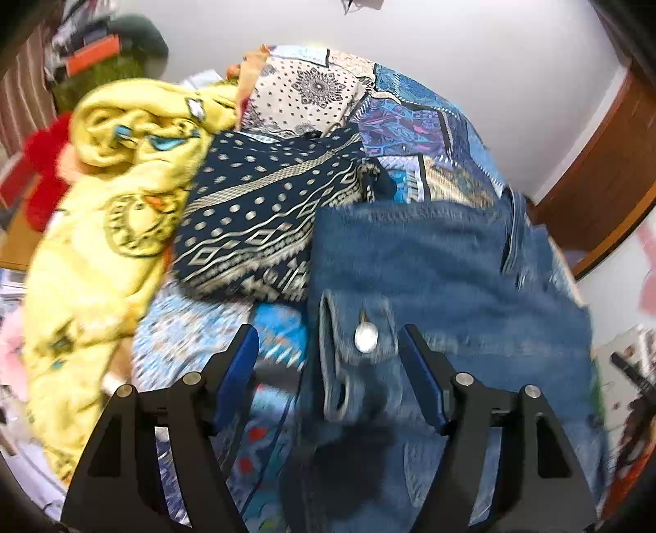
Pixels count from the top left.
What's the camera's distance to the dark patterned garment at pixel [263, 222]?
24.0 cm.
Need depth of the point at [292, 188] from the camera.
26.7 cm.
